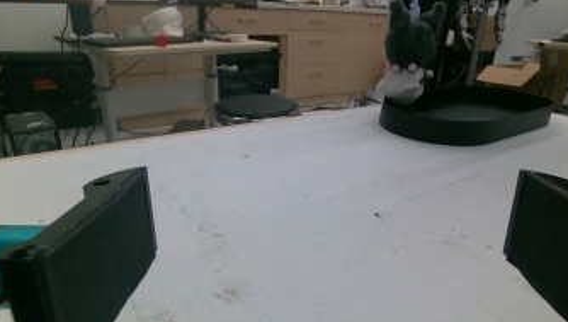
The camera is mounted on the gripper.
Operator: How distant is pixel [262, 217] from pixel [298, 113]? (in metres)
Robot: 1.11 metres
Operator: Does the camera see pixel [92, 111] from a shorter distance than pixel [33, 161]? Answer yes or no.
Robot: no
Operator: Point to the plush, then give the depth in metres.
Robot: [407, 40], 0.46 metres
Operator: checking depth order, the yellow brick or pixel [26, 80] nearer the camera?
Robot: yellow brick not visible
